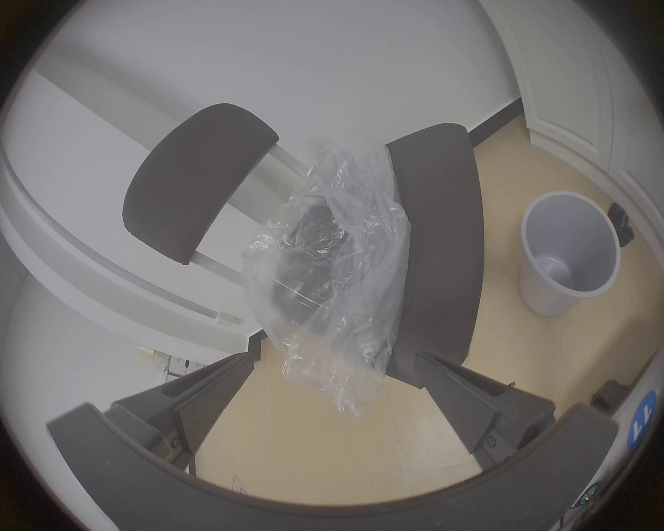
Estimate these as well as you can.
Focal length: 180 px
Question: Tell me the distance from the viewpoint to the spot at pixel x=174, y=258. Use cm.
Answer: Roughly 27 centimetres

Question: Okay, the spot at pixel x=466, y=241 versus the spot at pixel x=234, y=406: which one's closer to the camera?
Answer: The spot at pixel x=466, y=241

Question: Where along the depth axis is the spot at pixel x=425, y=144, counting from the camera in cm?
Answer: Roughly 23 centimetres

